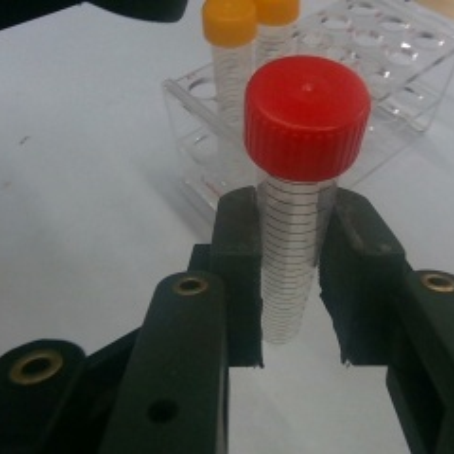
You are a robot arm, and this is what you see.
Ignore everything else; how wide is the cap located at x=307, y=103? Answer in centimeters. Number only.
1.8
what is distance of the cap located at x=307, y=103 to the camera
Answer in centimeters. Number only.
6.1
